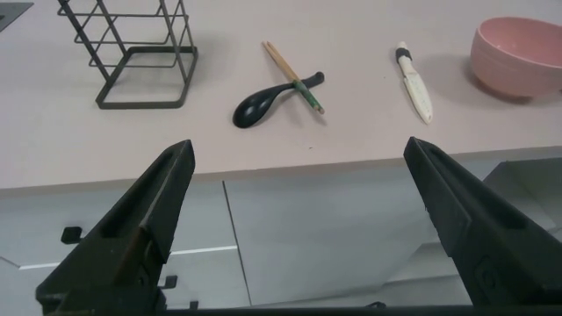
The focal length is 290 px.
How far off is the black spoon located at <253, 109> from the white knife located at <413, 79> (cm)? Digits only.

25.8

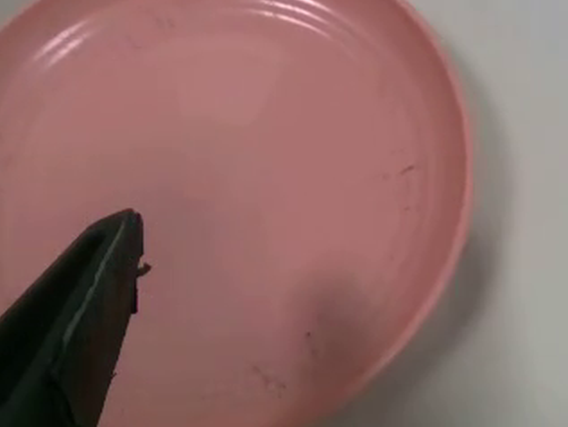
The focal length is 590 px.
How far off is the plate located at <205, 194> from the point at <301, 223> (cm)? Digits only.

3.8

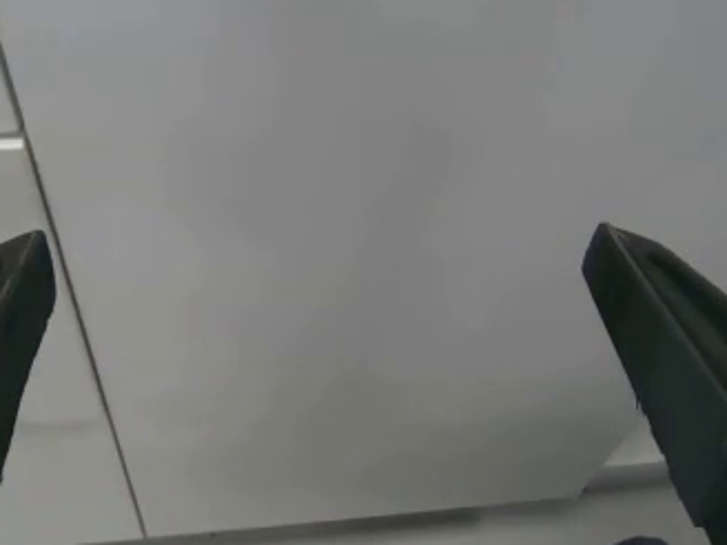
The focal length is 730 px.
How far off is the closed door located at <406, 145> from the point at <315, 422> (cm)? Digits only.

24.1

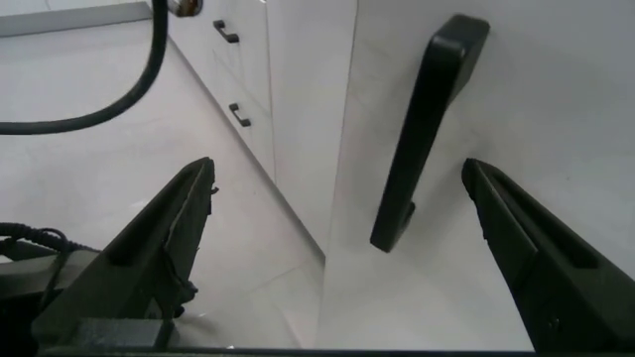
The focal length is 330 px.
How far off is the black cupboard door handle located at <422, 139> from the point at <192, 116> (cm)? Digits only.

119.0

